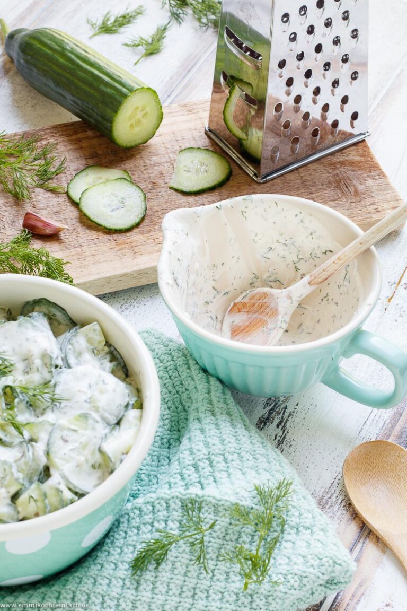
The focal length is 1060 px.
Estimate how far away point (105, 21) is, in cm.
99.8
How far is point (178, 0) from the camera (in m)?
1.02
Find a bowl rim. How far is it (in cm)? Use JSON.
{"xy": [267, 349], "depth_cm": 61.6}
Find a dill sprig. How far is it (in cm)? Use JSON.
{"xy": [263, 530], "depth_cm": 58.4}
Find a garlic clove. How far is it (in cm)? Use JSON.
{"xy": [42, 225], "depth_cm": 78.7}
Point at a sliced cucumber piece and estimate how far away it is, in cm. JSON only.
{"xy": [79, 452], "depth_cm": 56.0}
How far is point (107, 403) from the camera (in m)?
0.58
